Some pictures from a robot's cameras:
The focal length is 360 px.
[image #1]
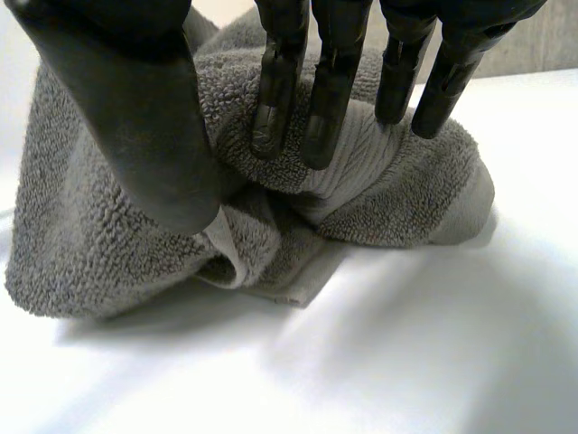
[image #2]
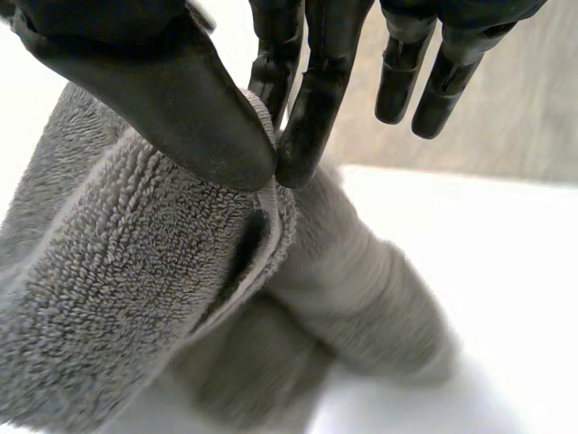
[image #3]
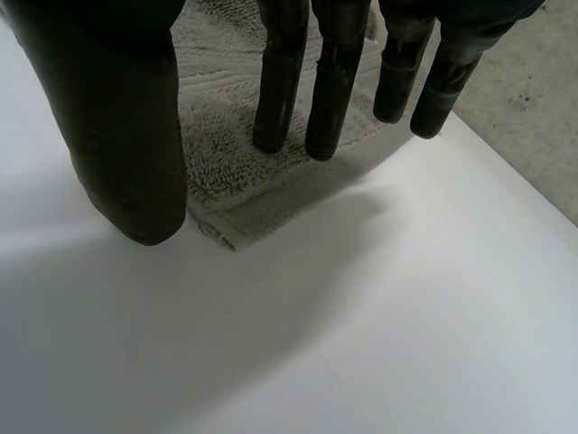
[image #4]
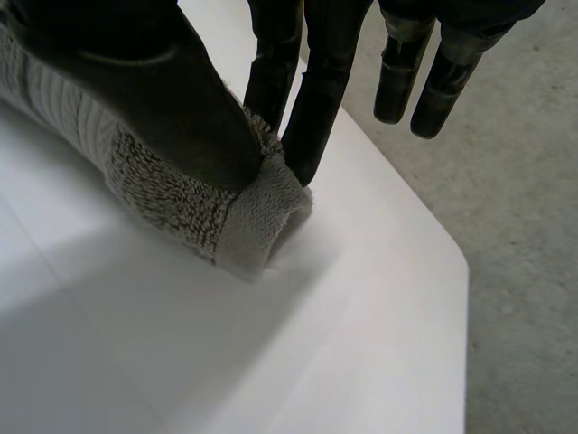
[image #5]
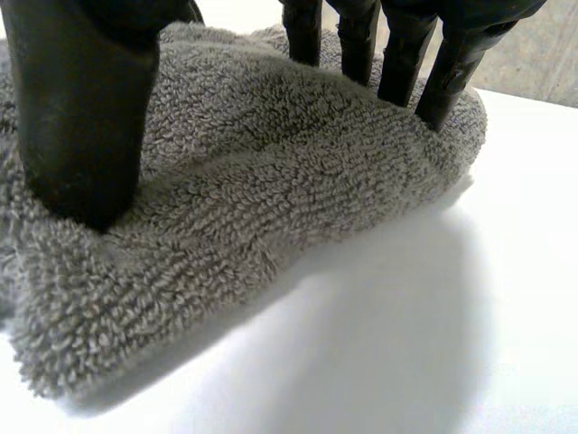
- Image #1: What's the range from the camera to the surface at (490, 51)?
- 60.5 cm
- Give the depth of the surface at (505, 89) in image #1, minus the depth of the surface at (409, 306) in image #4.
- 18.7 cm
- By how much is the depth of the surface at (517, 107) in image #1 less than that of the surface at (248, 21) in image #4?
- 13.1 cm
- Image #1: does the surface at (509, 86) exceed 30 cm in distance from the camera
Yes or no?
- Yes
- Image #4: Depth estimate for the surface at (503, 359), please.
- 60.1 cm
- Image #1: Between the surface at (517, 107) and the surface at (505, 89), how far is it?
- 11.9 cm
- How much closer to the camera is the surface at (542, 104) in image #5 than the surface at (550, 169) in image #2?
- 8.8 cm
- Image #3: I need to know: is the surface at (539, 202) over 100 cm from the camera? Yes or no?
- No
